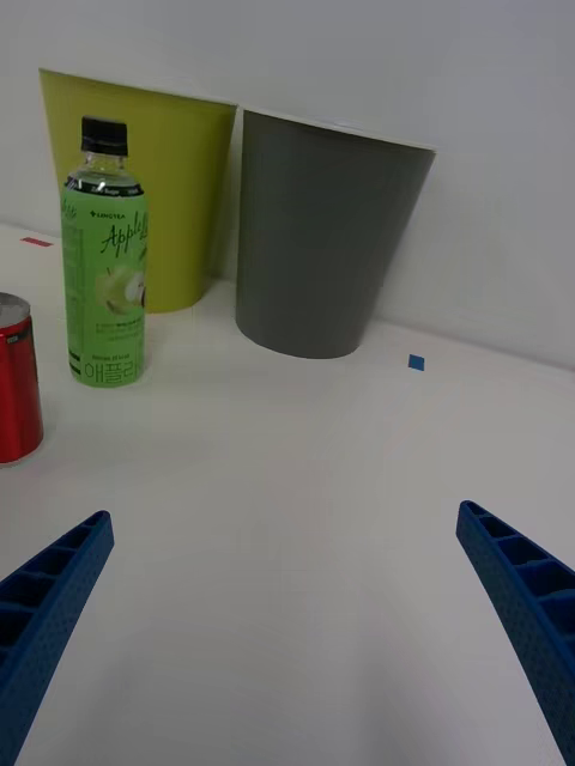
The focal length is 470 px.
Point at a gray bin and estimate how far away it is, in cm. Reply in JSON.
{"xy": [318, 232], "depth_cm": 44.2}
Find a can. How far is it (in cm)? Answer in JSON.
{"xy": [20, 415], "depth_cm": 30.3}
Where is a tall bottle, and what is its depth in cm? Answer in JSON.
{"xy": [104, 219], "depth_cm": 33.2}
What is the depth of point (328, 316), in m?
0.496
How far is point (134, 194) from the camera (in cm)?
34.0
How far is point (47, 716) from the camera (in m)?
0.200
